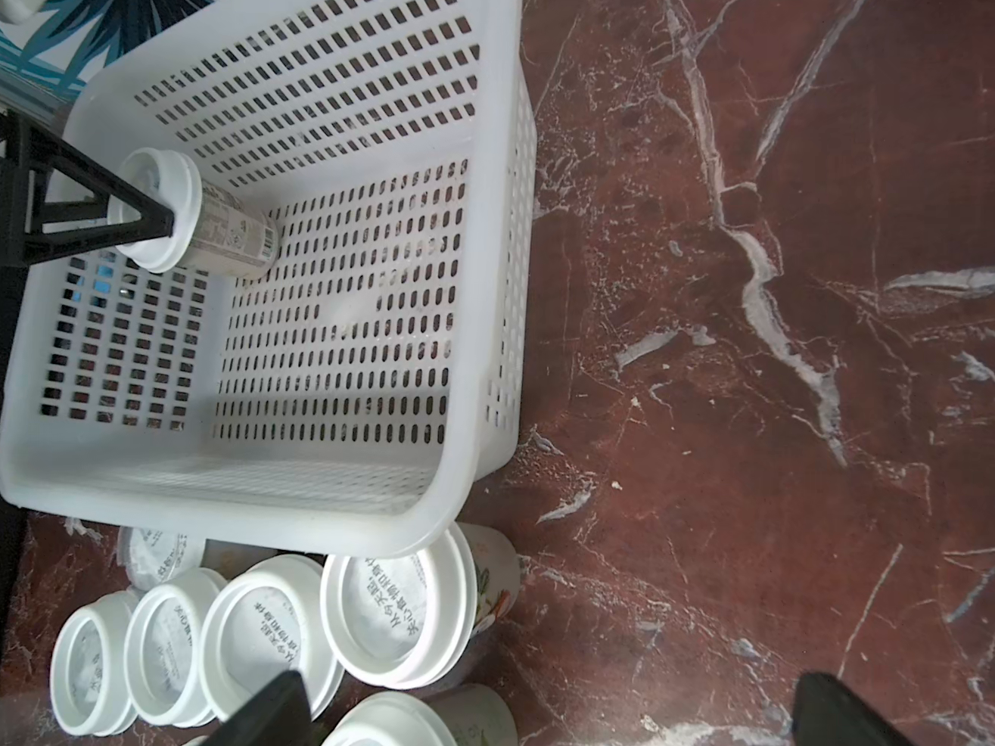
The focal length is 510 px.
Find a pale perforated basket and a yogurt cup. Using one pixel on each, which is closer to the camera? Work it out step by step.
Pale perforated basket: pixel (296, 408), depth ≈ 35.1 cm
Yogurt cup: pixel (406, 610), depth ≈ 21.8 cm
Depths: 21.8 < 35.1
Closer: yogurt cup
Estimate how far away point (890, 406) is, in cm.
21.1
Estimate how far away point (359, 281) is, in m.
0.347
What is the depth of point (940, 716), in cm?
18.9
